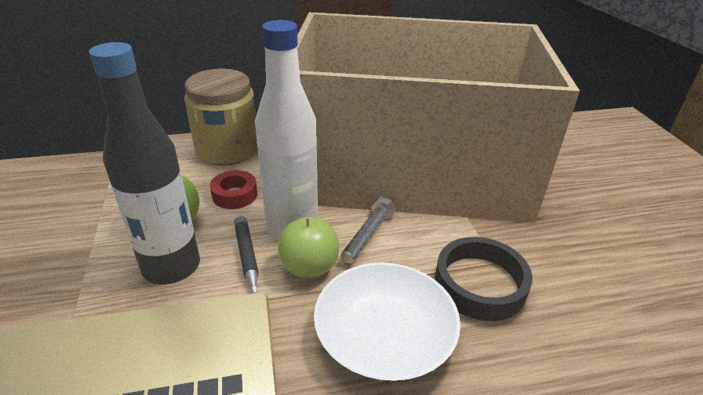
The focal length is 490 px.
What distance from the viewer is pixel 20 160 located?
0.663m

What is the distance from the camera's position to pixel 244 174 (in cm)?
61.4

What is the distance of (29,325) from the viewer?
43.4 centimetres

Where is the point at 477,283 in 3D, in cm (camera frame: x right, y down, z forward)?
(13.0, 8.9, 50.7)

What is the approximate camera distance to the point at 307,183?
50.5cm

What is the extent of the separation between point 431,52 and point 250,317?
0.427 metres

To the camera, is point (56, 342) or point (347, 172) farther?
point (347, 172)

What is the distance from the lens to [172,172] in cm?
43.3

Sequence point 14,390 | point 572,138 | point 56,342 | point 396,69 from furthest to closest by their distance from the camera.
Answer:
point 572,138 > point 396,69 > point 56,342 > point 14,390

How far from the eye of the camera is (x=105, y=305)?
1.538 ft

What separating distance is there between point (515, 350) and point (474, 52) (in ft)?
1.311

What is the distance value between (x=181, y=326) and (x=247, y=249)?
106mm

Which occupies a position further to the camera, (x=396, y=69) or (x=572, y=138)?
(x=572, y=138)

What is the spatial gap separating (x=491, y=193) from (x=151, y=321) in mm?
381

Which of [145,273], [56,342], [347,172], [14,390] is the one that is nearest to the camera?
[14,390]

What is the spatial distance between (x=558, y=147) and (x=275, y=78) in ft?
0.997

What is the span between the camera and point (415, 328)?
0.452 m

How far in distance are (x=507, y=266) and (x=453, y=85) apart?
0.198 meters

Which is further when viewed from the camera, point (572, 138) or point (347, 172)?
point (572, 138)

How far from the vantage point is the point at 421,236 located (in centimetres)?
55.9

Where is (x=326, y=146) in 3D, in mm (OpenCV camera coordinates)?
(-28, -56, 545)

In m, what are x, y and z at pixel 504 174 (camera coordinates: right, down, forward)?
(0.171, -0.026, 0.547)

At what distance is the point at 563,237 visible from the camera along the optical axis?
566 mm
